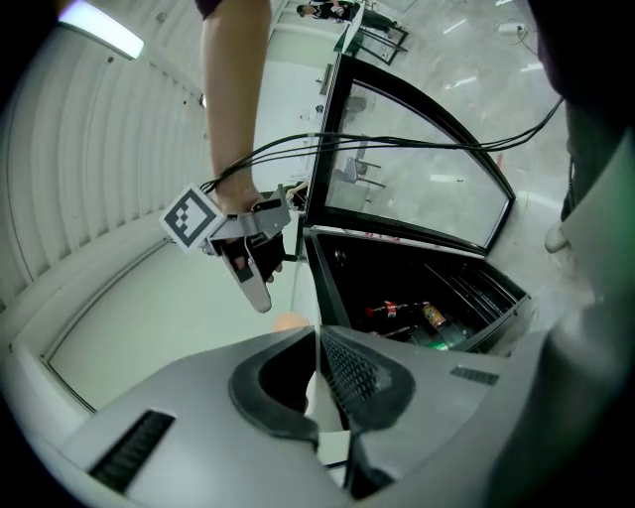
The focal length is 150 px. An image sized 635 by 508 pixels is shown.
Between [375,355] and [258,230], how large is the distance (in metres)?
0.171

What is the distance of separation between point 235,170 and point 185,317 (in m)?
1.126

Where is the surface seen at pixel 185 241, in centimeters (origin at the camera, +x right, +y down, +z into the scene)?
(-14.3, -1.2, 13.1)

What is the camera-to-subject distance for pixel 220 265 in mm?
1401

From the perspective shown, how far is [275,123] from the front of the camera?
308.8cm

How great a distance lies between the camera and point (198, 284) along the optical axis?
1.085 metres

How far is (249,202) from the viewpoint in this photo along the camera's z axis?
19.1 cm

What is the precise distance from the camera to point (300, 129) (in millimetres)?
3232

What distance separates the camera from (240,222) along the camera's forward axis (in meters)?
0.159

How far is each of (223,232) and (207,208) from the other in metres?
0.032

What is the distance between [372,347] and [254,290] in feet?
0.498

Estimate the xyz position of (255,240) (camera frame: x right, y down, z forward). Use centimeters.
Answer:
(-8.3, -1.7, 19.2)

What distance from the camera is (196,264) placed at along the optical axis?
4.346ft

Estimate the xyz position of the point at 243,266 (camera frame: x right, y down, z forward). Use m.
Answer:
(-0.092, 0.017, 0.175)

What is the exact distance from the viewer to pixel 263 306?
0.598 feet

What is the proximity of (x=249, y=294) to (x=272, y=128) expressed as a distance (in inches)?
179.10

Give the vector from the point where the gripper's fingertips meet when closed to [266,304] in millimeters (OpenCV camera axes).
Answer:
(-74, 13, 73)

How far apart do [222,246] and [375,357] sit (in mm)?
186

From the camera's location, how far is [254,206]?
18.4cm
